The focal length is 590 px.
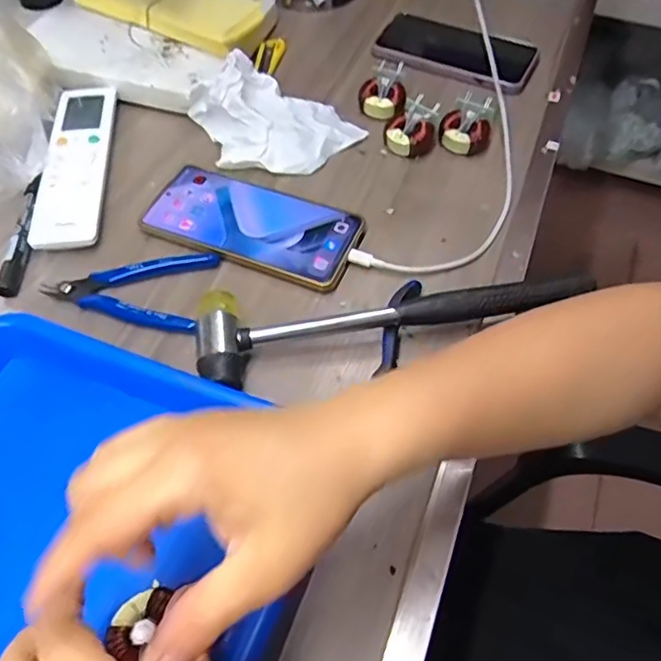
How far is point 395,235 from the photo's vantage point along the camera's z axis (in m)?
0.46

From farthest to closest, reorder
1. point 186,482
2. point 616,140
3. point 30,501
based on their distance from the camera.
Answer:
point 616,140
point 30,501
point 186,482

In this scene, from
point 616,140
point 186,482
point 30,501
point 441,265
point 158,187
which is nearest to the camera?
point 186,482

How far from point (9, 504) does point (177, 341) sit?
5.58 inches

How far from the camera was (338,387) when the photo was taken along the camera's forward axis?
1.269ft

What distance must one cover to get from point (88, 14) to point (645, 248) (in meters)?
1.29

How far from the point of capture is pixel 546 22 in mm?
706

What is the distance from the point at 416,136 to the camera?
499mm

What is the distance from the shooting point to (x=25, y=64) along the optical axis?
501 millimetres

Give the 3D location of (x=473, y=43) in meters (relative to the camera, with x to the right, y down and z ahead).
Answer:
(0.148, -0.298, 0.609)

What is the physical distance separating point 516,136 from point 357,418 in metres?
0.37

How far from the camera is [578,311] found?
29.1 centimetres

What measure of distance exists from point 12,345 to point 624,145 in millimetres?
1410

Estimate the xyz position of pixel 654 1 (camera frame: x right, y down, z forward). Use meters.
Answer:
(0.634, -0.643, 1.147)

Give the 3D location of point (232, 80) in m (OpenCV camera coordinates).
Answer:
(-0.085, -0.217, 0.509)

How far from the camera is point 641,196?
142.2cm

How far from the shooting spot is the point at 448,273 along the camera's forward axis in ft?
1.44

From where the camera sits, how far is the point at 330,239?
1.455 feet

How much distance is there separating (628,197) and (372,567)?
1365 mm

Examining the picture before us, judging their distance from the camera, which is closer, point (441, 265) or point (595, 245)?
point (441, 265)

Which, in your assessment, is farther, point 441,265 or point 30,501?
point 441,265

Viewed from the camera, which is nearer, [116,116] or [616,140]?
[116,116]

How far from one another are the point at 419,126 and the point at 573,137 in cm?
101.8
